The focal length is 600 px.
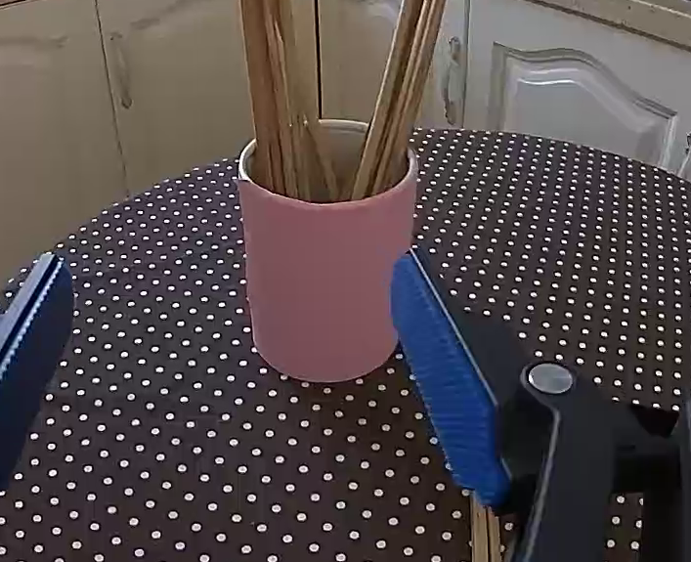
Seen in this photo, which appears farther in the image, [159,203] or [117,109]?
[117,109]

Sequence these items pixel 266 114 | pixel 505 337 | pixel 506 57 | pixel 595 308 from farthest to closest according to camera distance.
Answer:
pixel 506 57 → pixel 595 308 → pixel 266 114 → pixel 505 337

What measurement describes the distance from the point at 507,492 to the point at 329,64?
1.20m

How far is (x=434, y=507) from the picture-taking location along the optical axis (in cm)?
25.7

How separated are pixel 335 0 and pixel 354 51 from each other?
10.6 centimetres

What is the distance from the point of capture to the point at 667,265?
14.95 inches

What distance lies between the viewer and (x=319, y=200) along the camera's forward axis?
30.4 centimetres

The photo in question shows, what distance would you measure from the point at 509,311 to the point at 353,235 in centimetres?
14.5

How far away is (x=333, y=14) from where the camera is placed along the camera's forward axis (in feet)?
3.57

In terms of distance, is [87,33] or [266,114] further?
[87,33]

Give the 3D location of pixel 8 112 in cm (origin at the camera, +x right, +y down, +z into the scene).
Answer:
(-56.8, -26.3, 87.5)

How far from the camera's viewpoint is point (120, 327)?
1.106ft

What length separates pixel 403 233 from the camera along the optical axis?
0.907ft

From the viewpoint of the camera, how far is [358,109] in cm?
116.3

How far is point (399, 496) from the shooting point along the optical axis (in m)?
0.26

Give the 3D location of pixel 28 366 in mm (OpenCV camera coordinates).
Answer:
(-52, 17, 93)

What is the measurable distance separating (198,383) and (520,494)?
252mm

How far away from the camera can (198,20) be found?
98.7cm

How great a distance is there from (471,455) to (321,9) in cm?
117.1

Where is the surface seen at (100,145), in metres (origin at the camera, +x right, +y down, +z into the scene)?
(-0.445, -0.237, 1.010)

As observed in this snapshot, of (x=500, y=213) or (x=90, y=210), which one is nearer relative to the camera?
(x=500, y=213)

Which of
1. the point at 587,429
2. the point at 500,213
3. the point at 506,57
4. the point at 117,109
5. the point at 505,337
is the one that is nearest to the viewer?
the point at 587,429

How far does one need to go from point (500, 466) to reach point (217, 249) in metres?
0.34
